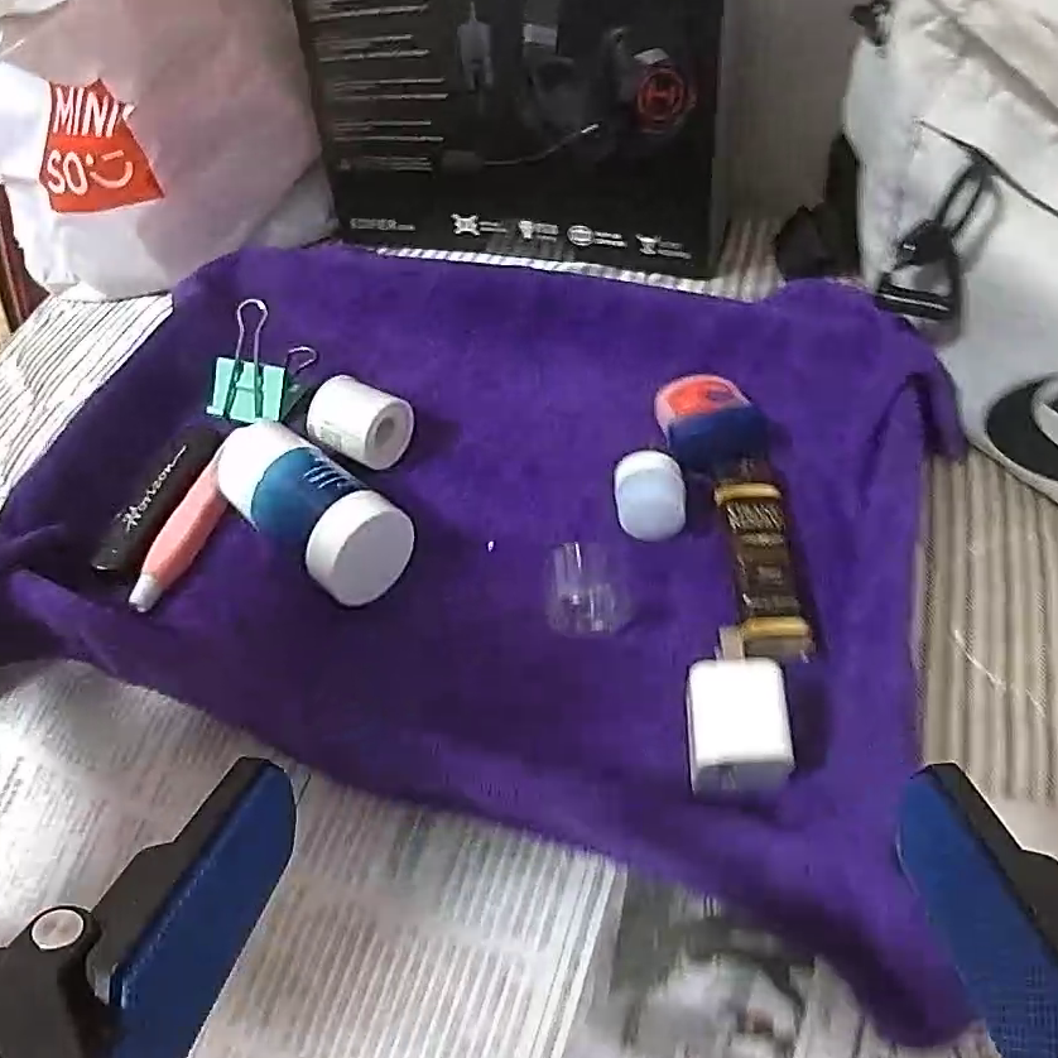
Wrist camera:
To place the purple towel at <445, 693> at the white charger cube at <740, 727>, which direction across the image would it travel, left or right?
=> right
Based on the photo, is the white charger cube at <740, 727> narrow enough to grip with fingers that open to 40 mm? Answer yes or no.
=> yes
